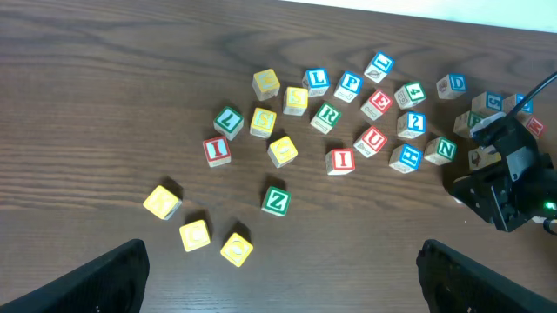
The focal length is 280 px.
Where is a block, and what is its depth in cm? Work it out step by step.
Location: (237, 249)
Edge pixels: (228, 260), (244, 239)
Size in pixels = √((244 − 228)² + (260 − 239)²) = 26 px
True size ≈ 3.1 cm
Distance from the camera = focal length × true size / size in pixels = 280 × 3.1 / 26 = 33.4 cm
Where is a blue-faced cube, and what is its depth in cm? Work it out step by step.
Location: (316, 83)
Edge pixels: (314, 68), (317, 96)
Size in pixels = √((317 − 314)² + (96 − 68)²) = 28 px
True size ≈ 4.1 cm
Distance from the camera = focal length × true size / size in pixels = 280 × 4.1 / 28 = 41.0 cm
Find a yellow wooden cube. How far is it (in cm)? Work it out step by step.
Location: (194, 233)
Edge pixels: (182, 239), (207, 231)
Size in pixels = √((207 − 182)² + (239 − 231)²) = 26 px
True size ≈ 3.0 cm
Distance from the camera = focal length × true size / size in pixels = 280 × 3.0 / 26 = 32.3 cm
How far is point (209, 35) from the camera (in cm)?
44.1
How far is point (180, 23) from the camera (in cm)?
43.8
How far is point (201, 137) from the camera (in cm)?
39.7
